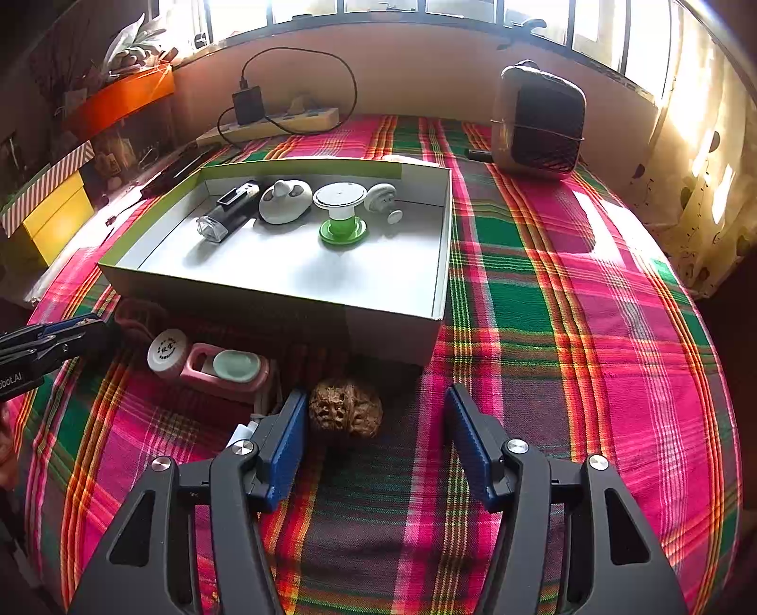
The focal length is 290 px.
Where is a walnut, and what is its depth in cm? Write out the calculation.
Location: (345, 406)
Edge pixels: (309, 400), (382, 413)
Size in pixels = √((382 − 309)² + (413 − 400)²) = 74 px
True size ≈ 2.9 cm
Distance = focal length × true size / size in pixels = 290 × 2.9 / 74 = 11.4 cm
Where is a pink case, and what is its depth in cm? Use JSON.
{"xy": [237, 391], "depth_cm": 11.0}
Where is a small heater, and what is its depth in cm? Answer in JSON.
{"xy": [540, 109], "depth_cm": 21.0}
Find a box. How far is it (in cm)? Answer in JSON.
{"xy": [364, 314], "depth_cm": 11.3}
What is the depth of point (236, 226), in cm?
20.5
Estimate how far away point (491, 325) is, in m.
0.150
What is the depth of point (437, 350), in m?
0.141
